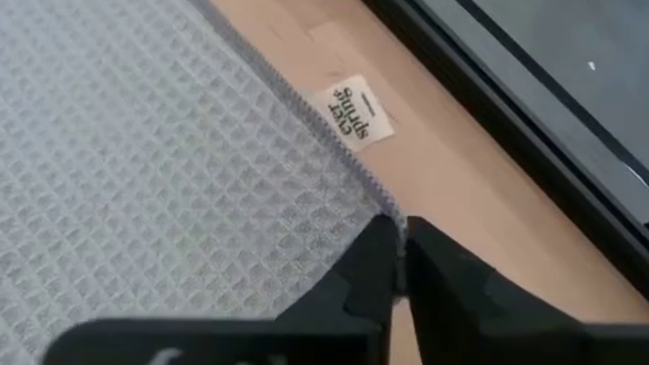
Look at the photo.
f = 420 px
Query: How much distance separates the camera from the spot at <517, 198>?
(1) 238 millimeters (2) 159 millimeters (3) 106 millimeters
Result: 1
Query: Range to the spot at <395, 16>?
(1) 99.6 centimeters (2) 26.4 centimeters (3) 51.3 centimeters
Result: 2
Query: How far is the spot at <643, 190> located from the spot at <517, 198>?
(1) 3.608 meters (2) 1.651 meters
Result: 2
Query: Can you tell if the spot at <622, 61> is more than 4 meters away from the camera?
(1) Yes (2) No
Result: 2
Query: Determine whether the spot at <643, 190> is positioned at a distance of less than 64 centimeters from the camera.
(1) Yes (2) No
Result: 2
